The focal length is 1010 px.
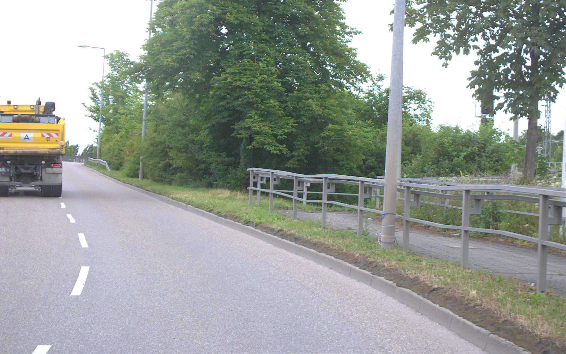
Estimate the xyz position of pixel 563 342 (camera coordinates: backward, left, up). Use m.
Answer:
(-7.35, -2.06, -1.22)

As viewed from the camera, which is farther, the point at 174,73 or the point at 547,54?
the point at 174,73

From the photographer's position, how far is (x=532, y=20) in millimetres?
21097

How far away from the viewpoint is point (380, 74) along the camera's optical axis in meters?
42.9

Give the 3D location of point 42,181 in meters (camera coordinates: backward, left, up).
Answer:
(-34.83, 8.25, -0.27)

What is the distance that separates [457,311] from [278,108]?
80.4 feet

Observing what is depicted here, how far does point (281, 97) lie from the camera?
114ft

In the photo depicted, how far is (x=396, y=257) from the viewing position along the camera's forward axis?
13.5 m

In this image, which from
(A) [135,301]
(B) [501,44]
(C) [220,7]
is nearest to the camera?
(A) [135,301]

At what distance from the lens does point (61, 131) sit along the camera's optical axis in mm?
33819

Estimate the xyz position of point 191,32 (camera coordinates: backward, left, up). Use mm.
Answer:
(-34605, 3073, 4811)

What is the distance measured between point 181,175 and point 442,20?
22.2 m

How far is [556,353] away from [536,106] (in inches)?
587

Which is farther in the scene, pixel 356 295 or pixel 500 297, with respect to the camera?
pixel 356 295

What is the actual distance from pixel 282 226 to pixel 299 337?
34.5 feet

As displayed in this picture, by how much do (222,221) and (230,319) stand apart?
46.0 ft

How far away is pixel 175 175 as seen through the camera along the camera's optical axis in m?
43.1

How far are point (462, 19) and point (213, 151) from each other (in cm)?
1810

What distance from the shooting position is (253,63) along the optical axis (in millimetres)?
33621

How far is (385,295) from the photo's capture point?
450 inches

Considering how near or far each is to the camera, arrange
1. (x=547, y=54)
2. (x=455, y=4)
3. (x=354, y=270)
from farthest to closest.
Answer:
1. (x=455, y=4)
2. (x=547, y=54)
3. (x=354, y=270)

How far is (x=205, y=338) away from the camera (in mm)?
8775

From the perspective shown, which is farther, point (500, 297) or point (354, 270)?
point (354, 270)
